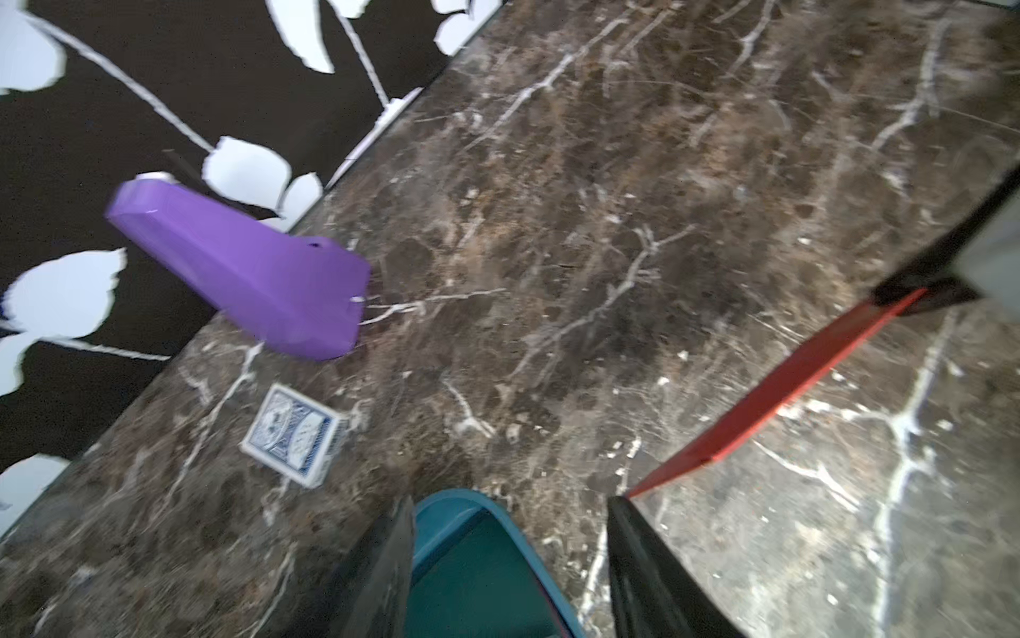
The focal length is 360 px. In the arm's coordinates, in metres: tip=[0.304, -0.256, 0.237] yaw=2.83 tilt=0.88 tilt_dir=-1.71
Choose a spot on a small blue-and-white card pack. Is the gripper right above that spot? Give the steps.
Small blue-and-white card pack: at (295, 433)
Spot straight below the gripper: (558, 482)
Error right in the image ≈ -0.250 m
Error up in the image ≈ 0.042 m
Image right, in the arm's axes = (cos(yaw), sin(yaw)) = (cos(2.83), sin(2.83)) = (-0.952, 0.307)
Image up, in the arm's axes = (-sin(yaw), cos(yaw)) = (-0.307, -0.952)
Move = error right · image right + error up · image up = -0.250 · (-0.952, 0.307) + 0.042 · (-0.307, -0.952) = (0.225, -0.117) m
Goal = tip + move = (0.304, -0.256) + (0.225, -0.117) = (0.529, -0.373) m
Length of the move = √(0.225² + (-0.117)²) = 0.254 m
Lined up (within 0.02 m)? 0.254 ≥ 0.02, so no
